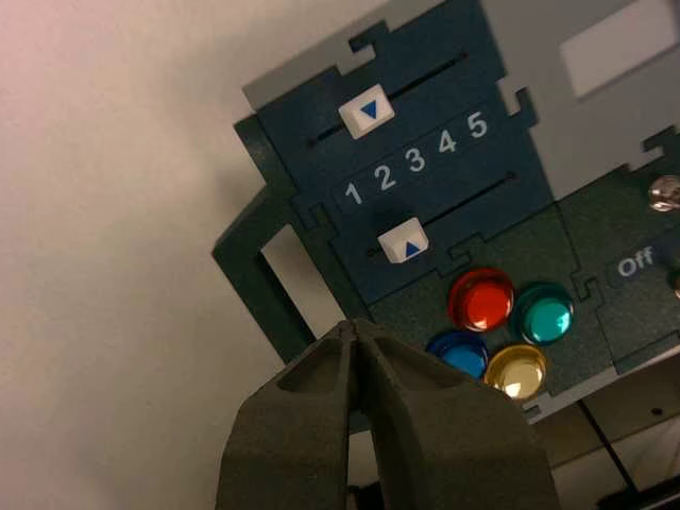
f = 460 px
Query: What is the distance between the camera and the point at column 669, row 265? Use a full sentence.
Result: The point at column 669, row 265 lies at roughly 23.1 centimetres from the camera.
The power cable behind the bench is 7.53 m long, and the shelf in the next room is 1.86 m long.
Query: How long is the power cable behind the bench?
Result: The power cable behind the bench is 7.53 m long.
Query: what depth is the bottom slider located at column 403, row 241 at
Use a full sentence.
Result: The camera's distance to the bottom slider located at column 403, row 241 comes out to 19.4 centimetres.
Query: does the point at column 414, row 327 exceed 10 centimetres in distance from the camera
(Y/N)
Result: Y
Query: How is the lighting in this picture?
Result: It is rather dim, with a warm, pinkish glow on the pale surface at the left.
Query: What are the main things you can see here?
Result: Control panel, sliders, coloured buttons, metal switches, gripper
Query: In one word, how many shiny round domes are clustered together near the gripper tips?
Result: Four
